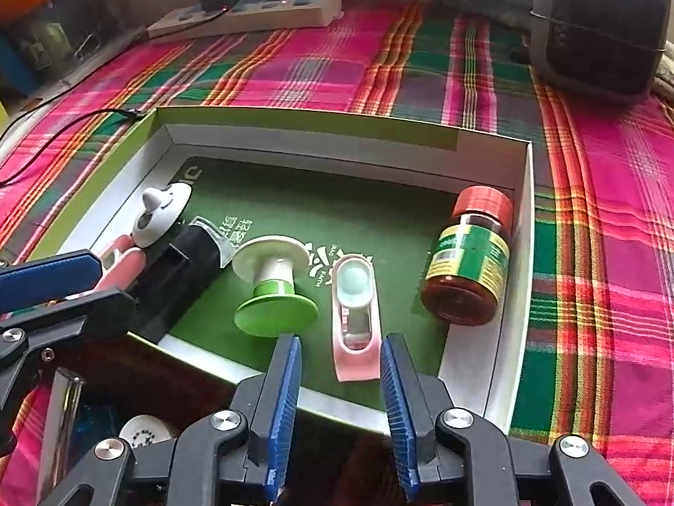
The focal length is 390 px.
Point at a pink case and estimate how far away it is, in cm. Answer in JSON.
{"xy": [355, 324], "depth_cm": 14.3}
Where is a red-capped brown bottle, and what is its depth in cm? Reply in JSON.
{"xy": [468, 261], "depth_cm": 14.1}
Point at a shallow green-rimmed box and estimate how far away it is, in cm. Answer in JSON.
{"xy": [339, 129], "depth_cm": 20.7}
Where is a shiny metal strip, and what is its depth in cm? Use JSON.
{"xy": [63, 418], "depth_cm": 12.7}
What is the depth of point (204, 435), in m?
0.072
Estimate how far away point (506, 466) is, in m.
0.061
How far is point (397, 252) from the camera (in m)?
0.185
